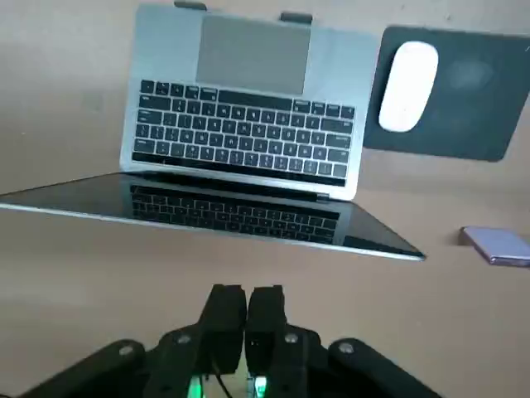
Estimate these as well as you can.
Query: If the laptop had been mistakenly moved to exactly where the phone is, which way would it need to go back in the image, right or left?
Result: left
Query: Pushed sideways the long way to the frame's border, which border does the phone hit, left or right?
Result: left
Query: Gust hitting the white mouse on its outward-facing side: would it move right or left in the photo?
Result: left
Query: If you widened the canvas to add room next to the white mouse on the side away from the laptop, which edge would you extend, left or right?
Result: right
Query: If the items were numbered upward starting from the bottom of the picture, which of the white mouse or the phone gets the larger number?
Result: the white mouse
